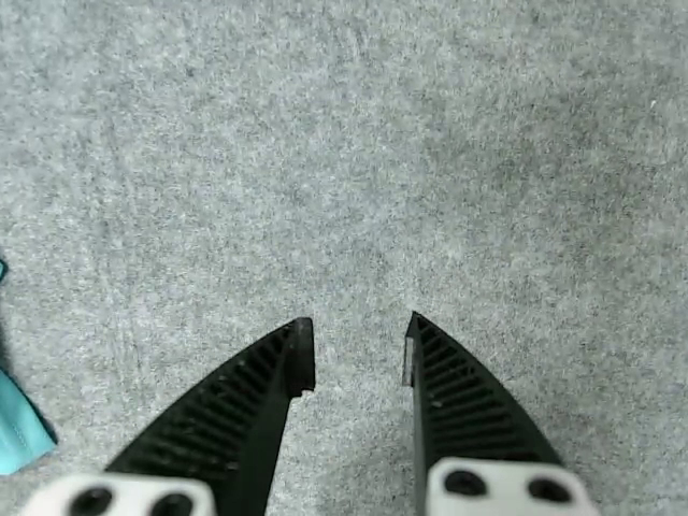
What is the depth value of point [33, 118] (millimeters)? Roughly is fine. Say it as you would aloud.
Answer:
Two hundred twenty-four millimetres.
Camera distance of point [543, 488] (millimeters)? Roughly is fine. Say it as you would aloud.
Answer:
Seventy-three millimetres.
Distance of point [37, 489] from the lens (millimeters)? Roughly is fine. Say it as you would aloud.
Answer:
Two hundred forty-nine millimetres.
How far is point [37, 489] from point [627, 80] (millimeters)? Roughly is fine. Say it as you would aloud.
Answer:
Three hundred forty-four millimetres.
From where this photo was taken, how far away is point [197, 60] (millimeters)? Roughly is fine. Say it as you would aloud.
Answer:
Two hundred nineteen millimetres.
